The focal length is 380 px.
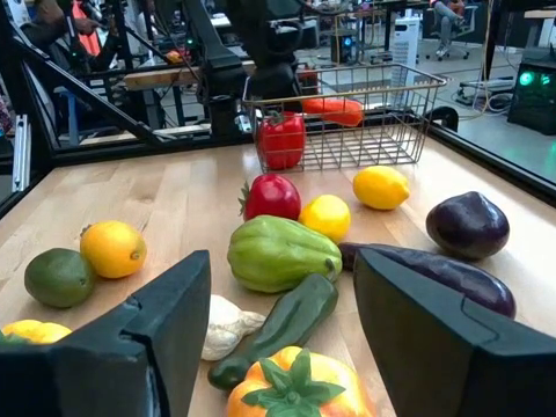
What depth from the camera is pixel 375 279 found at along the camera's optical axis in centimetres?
9.4

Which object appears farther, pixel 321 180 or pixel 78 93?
pixel 78 93

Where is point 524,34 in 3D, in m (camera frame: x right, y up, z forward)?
(2.447, 1.741, 3.946)

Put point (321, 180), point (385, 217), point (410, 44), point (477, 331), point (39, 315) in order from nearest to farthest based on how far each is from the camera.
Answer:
point (477, 331) → point (39, 315) → point (385, 217) → point (321, 180) → point (410, 44)

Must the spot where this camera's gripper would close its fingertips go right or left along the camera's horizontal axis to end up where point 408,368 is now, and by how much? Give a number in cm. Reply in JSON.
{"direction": "right", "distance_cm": 2.6}

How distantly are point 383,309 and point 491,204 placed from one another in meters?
0.334

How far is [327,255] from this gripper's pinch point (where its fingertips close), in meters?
0.238

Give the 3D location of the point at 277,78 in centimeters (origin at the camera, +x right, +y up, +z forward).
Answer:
(-0.2, 19.0, 55.3)

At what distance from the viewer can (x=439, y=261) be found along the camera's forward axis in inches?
12.59

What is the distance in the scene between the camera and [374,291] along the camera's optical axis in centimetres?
9.6

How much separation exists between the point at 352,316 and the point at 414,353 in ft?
0.815

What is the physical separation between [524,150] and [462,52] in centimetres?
243.1

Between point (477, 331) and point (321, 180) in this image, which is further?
point (321, 180)

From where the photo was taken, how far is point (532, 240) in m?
0.398

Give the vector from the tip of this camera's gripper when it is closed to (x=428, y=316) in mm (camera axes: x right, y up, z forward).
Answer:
(26, -1, -37)

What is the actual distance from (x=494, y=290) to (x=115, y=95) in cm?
227.9

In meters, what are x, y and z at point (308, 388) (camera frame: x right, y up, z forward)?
(0.015, -0.089, 0.188)

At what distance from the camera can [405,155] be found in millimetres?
627

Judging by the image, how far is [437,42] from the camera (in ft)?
16.685

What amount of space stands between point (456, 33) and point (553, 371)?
17.983ft

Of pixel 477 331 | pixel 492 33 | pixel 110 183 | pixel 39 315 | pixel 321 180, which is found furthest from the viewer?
pixel 492 33

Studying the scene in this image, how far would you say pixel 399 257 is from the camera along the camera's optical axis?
331 millimetres

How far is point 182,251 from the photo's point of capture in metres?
0.420

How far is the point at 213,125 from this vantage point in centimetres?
72.7

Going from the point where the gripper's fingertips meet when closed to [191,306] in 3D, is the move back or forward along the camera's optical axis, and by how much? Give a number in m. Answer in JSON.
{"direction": "back", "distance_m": 0.028}

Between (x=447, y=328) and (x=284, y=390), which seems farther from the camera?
(x=284, y=390)

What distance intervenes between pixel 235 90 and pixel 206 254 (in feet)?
2.121
